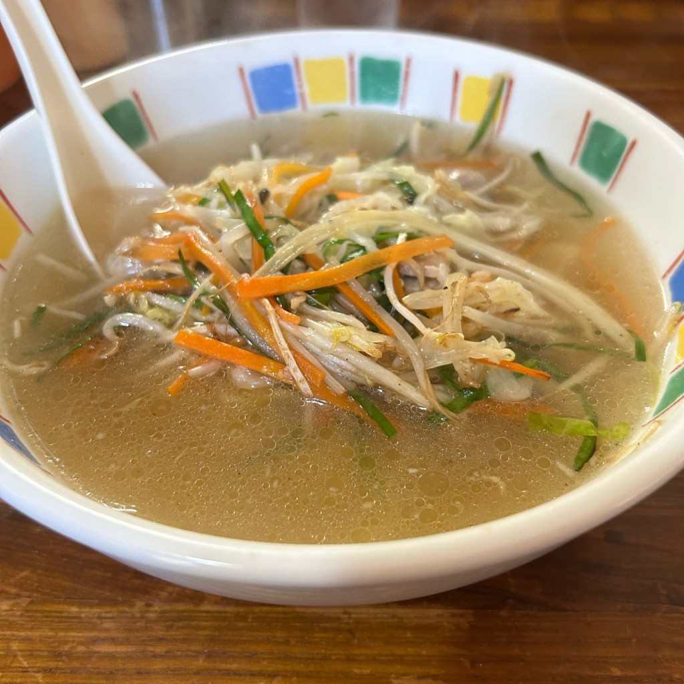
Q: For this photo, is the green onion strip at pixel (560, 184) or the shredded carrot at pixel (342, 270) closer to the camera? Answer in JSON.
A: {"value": "shredded carrot"}
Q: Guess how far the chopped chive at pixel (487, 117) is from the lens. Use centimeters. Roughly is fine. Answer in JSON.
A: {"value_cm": 28}
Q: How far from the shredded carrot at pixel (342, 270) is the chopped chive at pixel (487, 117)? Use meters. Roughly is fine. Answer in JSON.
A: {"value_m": 0.10}
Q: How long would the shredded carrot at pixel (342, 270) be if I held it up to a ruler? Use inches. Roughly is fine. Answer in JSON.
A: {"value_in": 2}
